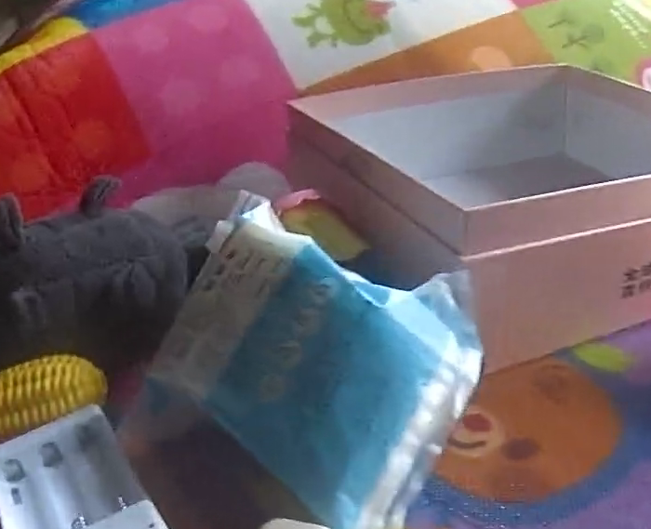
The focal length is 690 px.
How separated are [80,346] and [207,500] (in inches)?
3.10

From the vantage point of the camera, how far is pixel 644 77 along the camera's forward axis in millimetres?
528

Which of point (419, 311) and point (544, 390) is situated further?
point (544, 390)

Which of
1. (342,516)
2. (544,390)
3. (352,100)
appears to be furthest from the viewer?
(352,100)

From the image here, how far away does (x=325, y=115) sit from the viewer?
40.4 centimetres

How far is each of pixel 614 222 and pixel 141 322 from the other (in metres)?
0.183

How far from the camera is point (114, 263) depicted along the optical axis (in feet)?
0.870

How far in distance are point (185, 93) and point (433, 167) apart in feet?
0.535

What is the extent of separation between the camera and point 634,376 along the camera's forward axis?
0.814 feet

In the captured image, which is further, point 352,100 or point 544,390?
point 352,100

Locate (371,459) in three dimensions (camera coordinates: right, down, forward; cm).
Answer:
(1.2, 5.2, 17.9)

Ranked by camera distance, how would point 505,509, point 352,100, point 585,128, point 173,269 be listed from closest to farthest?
point 505,509 → point 173,269 → point 352,100 → point 585,128

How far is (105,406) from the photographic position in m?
0.252

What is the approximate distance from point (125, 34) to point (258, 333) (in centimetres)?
28.9

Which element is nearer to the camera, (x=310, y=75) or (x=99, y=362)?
(x=99, y=362)

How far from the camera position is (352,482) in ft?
0.580

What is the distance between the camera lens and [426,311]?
0.668ft

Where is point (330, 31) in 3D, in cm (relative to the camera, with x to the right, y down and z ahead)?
(0.2, -16.3, 46.4)

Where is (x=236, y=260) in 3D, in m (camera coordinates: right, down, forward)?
(-0.030, -0.002, 0.235)

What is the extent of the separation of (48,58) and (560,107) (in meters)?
0.337

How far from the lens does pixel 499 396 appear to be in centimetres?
24.8

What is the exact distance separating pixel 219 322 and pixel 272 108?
0.825ft

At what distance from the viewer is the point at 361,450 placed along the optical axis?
0.587 ft
